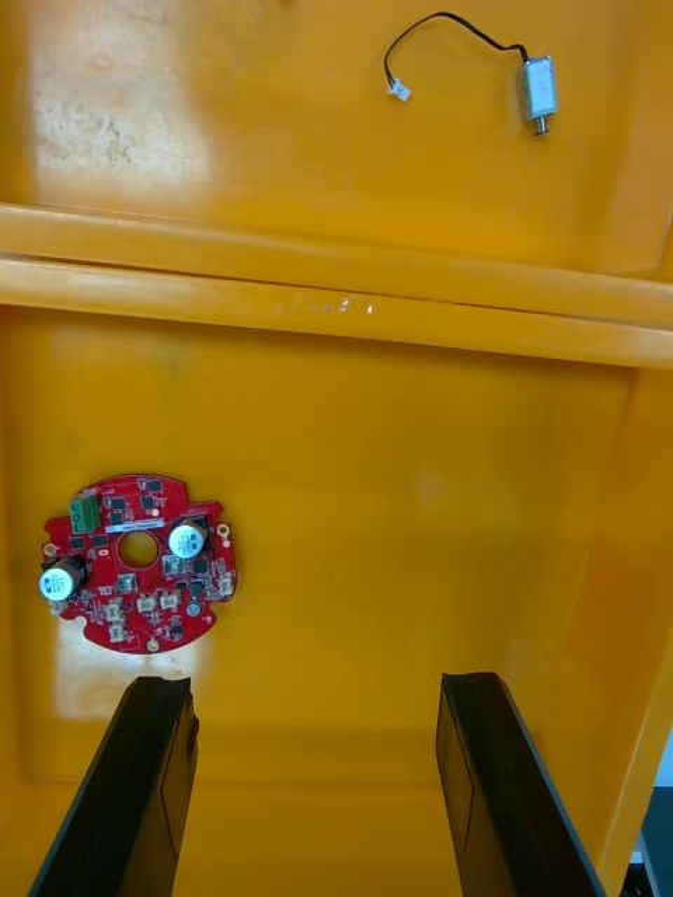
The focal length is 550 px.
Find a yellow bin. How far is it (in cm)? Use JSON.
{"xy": [426, 387], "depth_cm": 26.4}
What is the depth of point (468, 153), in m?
0.24
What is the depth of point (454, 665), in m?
0.31
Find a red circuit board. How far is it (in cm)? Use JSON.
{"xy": [115, 606], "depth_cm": 26.3}
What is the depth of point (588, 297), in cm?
19.4
